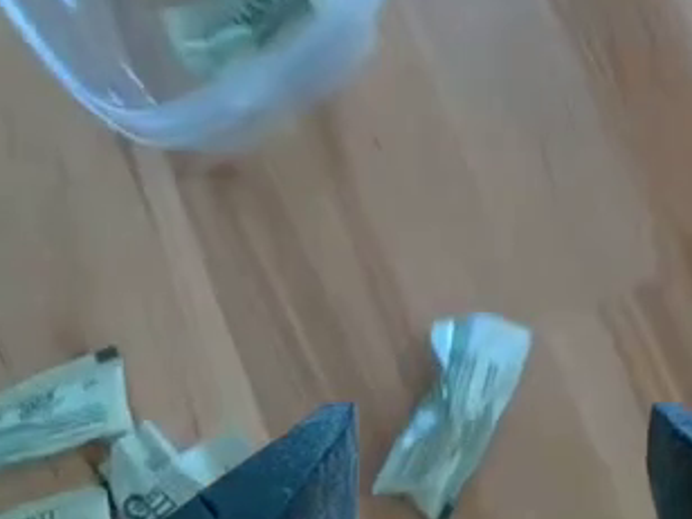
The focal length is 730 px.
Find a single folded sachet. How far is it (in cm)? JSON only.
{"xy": [454, 412], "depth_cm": 21.0}
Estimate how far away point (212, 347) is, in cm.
22.2
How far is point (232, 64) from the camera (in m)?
0.234
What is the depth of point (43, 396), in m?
0.219
